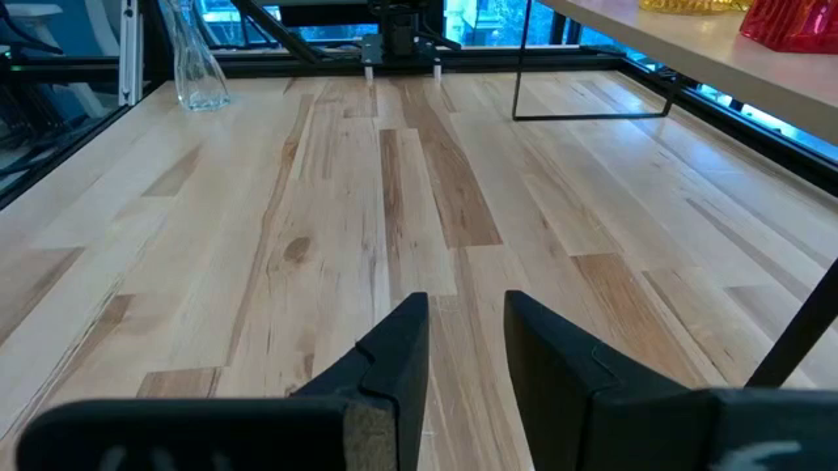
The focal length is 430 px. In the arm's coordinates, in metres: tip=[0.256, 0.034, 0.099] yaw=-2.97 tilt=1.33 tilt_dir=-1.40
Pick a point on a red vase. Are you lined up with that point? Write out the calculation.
Red vase: at (792, 25)
Where the gripper would land if it went straight down: below the image
Error right in the image ~ 0.171 m
Error up in the image ~ 0.154 m
Image right, in the arm's axes = (cos(yaw), sin(yaw)) = (cos(-2.97), sin(-2.97)) = (-0.985, -0.171)
Image up, in the arm's axes = (-sin(yaw), cos(yaw)) = (0.171, -0.985)
Move = error right * image right + error up * image up = 0.171 * (-0.985, -0.171) + 0.154 * (0.171, -0.985) = (-0.142, -0.181) m
Target = tip + move = (0.256, 0.034) + (-0.142, -0.181) = (0.114, -0.147) m
Distance to move = sqrt((-0.142)**2 + (-0.181)**2) = 0.230 m
Lined up (within 0.02 m)? 0.230 >= 0.02, so no
